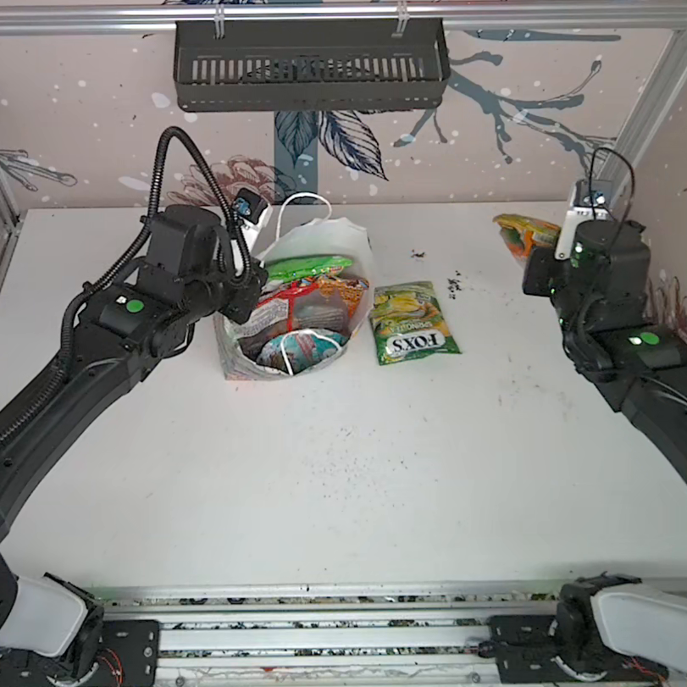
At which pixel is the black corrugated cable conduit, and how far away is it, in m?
(144, 228), 0.600 m
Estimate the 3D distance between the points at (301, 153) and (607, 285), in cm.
70.0
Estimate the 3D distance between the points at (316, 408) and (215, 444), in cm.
16.4
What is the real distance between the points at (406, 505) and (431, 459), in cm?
8.2
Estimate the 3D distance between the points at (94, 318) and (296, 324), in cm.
42.1
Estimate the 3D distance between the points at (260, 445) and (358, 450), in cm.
14.8
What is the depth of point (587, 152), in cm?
117.6
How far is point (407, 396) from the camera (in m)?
0.98
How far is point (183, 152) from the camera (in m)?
0.64
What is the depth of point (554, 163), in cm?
119.4
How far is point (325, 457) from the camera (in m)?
0.91
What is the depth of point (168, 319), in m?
0.57
